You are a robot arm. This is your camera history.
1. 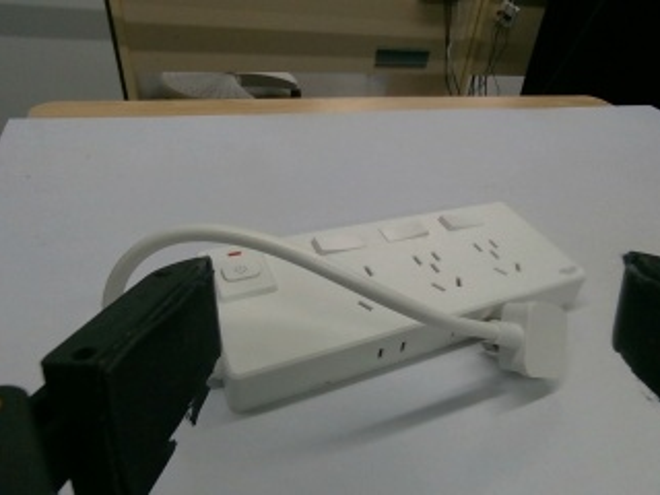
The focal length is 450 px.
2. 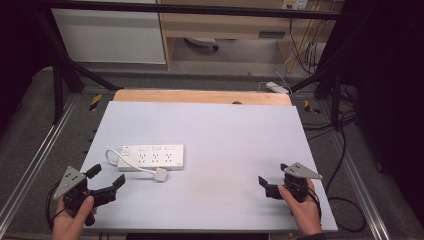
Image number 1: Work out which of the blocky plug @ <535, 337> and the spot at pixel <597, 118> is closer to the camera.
The blocky plug @ <535, 337>

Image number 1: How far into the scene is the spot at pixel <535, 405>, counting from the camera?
21.2 centimeters

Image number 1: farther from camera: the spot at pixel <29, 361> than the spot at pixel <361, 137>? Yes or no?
No

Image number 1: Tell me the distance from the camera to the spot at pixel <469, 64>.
166.6 centimeters

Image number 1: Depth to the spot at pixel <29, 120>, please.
40.4 centimeters

